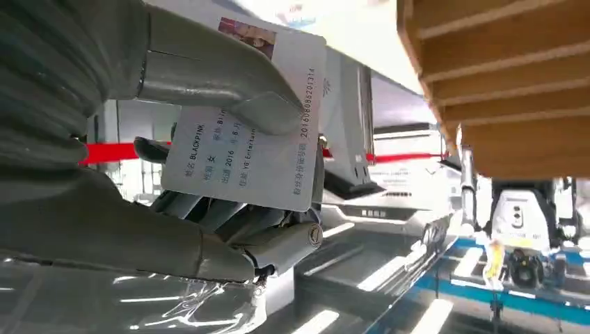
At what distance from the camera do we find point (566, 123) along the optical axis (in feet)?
0.708

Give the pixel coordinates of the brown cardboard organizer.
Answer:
(501, 83)

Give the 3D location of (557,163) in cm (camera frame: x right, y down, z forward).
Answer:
(19.2, -0.4, 21.8)

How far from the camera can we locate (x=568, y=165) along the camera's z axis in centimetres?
21.4

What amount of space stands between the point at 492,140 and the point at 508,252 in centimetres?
210.5

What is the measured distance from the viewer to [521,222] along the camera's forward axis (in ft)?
5.635

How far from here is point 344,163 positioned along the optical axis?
1.422 m

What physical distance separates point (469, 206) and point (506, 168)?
202.8cm

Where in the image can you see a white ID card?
[251, 133]

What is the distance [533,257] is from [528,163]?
2074 millimetres

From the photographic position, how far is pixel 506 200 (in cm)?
175.9

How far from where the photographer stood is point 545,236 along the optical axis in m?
1.647

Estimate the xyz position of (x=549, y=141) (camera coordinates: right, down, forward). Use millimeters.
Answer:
(188, -20, 221)

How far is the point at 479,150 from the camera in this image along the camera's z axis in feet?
0.810

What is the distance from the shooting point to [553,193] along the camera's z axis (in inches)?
67.46
